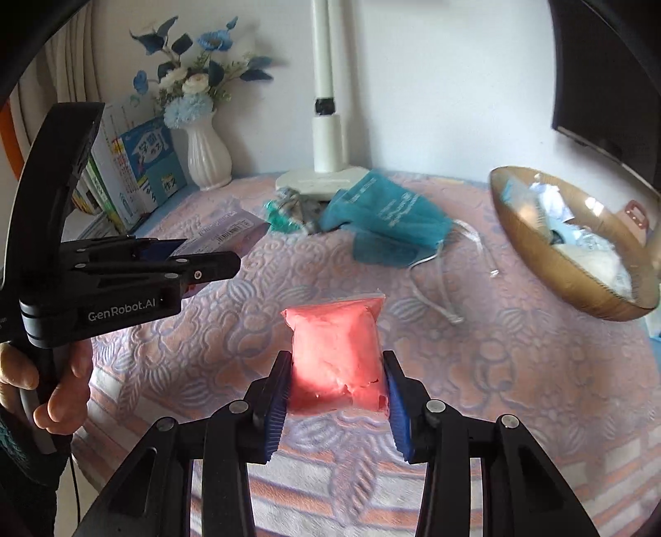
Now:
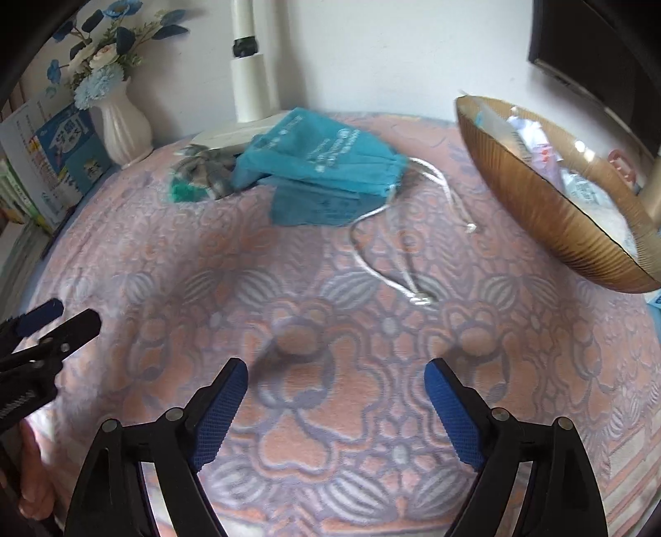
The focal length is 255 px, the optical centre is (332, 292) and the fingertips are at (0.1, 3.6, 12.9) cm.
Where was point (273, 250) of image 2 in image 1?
[355, 278]
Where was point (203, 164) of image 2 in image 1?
[298, 205]
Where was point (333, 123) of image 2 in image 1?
[398, 187]
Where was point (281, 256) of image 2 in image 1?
[361, 283]
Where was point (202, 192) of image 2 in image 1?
[296, 227]
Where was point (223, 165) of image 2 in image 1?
[312, 208]
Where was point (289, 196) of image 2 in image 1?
[365, 241]
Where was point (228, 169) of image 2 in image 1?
[315, 212]
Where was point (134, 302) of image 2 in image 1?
[234, 300]
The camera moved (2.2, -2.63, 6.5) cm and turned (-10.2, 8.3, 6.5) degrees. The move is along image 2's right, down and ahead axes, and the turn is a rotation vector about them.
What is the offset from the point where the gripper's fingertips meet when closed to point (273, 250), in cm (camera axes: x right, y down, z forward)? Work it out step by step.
Same point in image 1: (355, 278)
Lens distortion: small
Corrected for the turn = (355, 278) rotated by (10.2, -8.3, -6.5) degrees = (314, 231)
Disparity in x = 314 - 273 = 41 px
Pixels from centre = 314 - 332 = -18 px
Depth = (focal length · move right - pixels from centre · move ahead) / disparity = (255 · 2.2 - (-18) · 6.5) / 41 = (561 - (-117)) / 41 = 678 / 41 = 16.5 cm
Right of the camera = (x - centre x) · depth / focal length = (273 - 332) · 16.5 / 255 = -3.8 cm
Down from the camera = (y - centre y) · depth / focal length = (250 - 292) · 16.5 / 255 = -2.7 cm
From the fingertips = (right, down, depth) - fingertips = (-3.8, -2.7, 16.5) - (0.1, 3.6, 12.9) = (-3.9, -6.3, 3.6) cm
Between the fingers? no
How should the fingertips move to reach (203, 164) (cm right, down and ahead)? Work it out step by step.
Same point in image 1: (298, 205)
Lens distortion: too large to triangulate
Depth ≈ 17.8 cm
Right of the camera ≈ -11.1 cm
Down from the camera ≈ -11.0 cm
From the fingertips = (right, down, depth) - fingertips = (-11.1, -11.0, 17.8) - (0.1, 3.6, 12.9) = (-11.2, -14.6, 4.9) cm
Between the fingers? no
